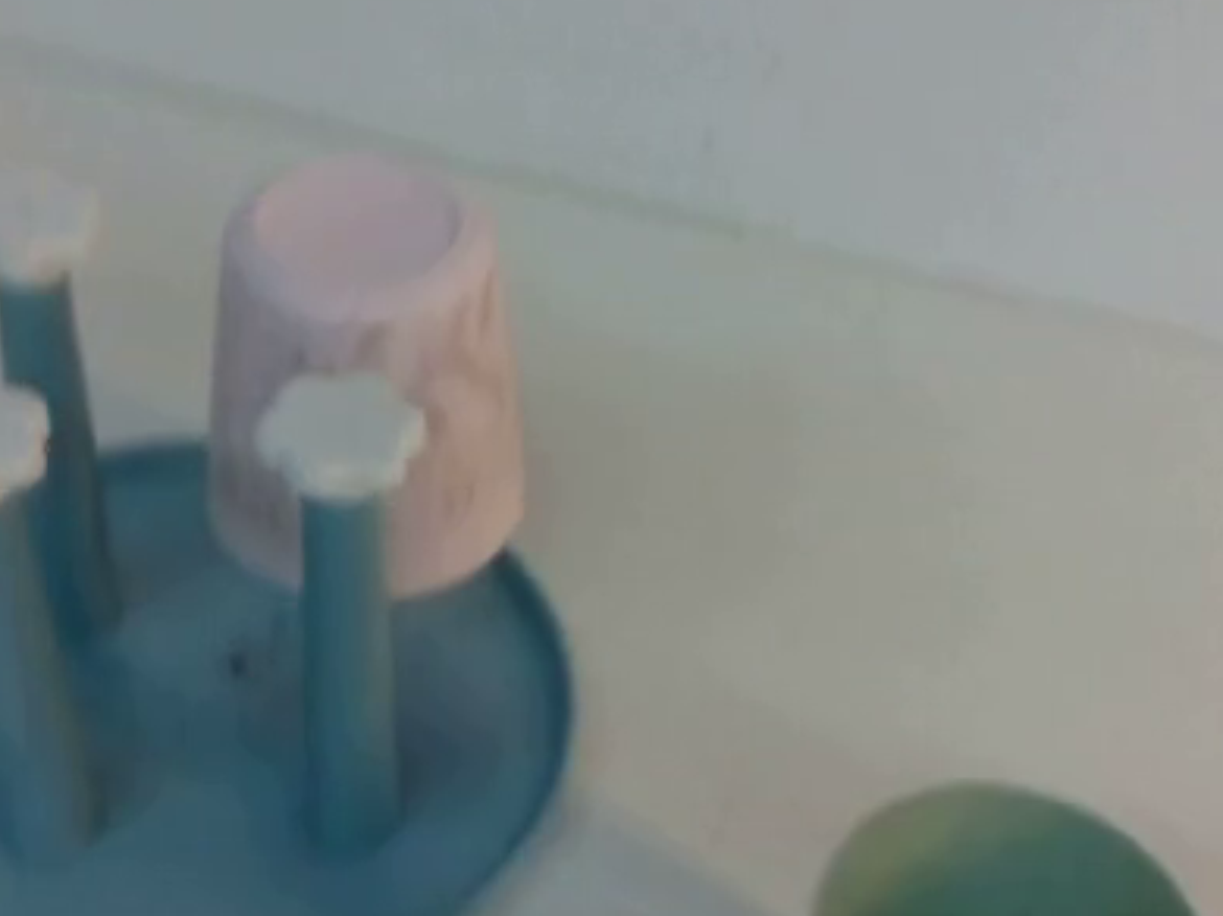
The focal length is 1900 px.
To centre the pale pink cup, which direction would be productive to pan, left or right?
a) left
b) right
Answer:
a) left
Is the pale pink cup lost if only the left half of the frame is kept?
a) no
b) yes
Answer:
a) no
